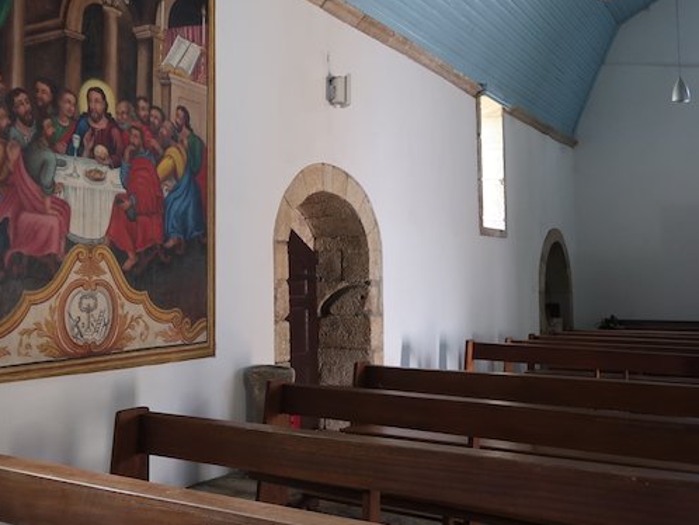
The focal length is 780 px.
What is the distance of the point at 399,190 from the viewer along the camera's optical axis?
6.37 meters

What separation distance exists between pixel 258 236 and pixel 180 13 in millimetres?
1341

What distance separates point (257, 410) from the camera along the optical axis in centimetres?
438

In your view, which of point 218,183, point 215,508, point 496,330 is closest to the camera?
point 215,508

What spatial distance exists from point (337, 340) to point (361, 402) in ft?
8.03

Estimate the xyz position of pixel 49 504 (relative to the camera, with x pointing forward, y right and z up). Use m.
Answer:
(1.99, -0.77, -0.62)

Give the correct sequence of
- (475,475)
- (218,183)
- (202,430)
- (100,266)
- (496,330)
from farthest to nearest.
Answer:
(496,330) → (218,183) → (100,266) → (202,430) → (475,475)

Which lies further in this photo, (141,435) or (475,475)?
(141,435)

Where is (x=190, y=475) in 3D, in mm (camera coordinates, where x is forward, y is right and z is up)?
(4014, -818, -1087)

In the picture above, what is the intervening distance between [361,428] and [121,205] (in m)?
1.67

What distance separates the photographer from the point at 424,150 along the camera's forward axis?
684 centimetres

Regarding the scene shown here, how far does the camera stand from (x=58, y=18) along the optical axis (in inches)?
129

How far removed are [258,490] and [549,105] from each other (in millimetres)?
8157

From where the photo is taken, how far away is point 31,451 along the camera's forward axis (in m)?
3.17

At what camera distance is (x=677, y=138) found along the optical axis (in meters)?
11.3

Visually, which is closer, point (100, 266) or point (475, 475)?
point (475, 475)

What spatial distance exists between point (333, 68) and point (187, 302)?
87.4 inches

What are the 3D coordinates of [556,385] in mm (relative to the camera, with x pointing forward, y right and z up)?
(4006, 1028, -609)

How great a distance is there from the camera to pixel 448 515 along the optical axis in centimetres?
294

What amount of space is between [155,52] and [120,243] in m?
0.98

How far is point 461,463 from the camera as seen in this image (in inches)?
89.6

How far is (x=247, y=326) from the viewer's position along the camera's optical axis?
450 cm

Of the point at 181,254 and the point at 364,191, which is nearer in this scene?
the point at 181,254
